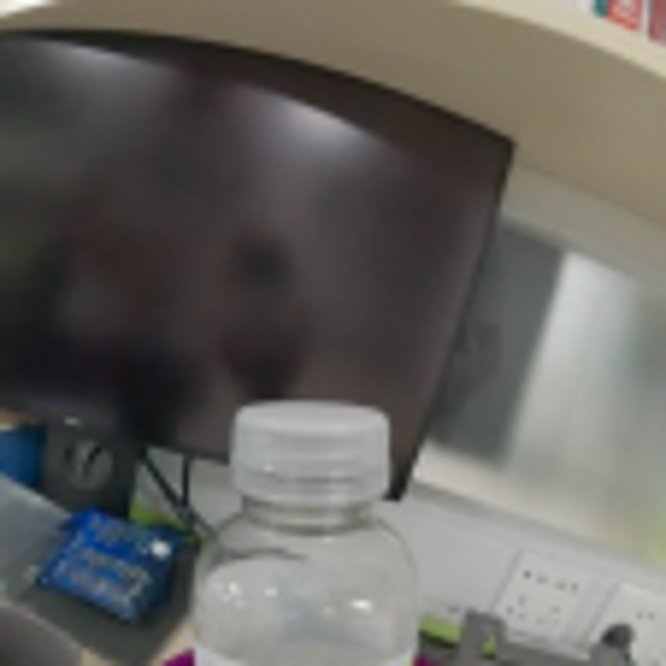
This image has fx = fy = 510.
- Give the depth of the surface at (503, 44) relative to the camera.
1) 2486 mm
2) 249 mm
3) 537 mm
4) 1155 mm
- 2)
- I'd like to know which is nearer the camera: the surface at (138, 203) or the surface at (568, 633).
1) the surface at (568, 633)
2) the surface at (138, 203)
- 2)
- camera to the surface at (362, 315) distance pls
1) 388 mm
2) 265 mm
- 1)
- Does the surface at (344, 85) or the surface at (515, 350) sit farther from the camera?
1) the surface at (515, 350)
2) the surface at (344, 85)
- 1)
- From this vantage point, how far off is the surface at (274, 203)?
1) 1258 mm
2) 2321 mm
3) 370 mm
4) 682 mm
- 3)
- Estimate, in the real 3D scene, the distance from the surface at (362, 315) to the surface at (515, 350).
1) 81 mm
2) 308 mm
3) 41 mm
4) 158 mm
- 4)
